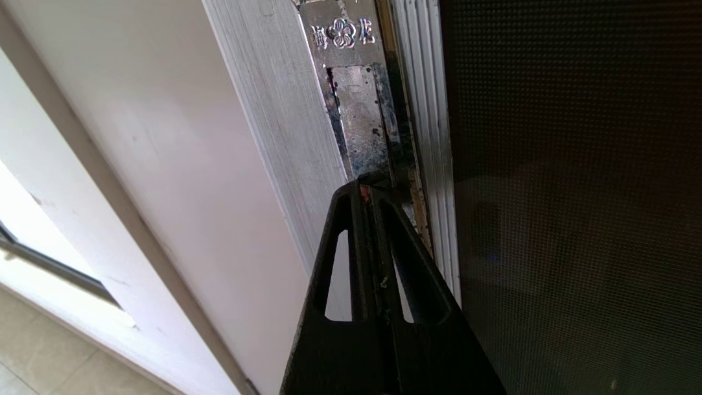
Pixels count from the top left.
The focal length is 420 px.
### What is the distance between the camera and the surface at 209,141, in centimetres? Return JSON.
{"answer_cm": 54.3}

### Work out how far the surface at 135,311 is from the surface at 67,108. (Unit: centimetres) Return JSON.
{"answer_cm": 74.3}

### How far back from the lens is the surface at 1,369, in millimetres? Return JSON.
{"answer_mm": 2013}

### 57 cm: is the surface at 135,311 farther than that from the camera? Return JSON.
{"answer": true}

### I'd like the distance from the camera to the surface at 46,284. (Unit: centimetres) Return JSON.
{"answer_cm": 183.1}

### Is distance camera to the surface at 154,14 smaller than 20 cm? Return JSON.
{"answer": false}

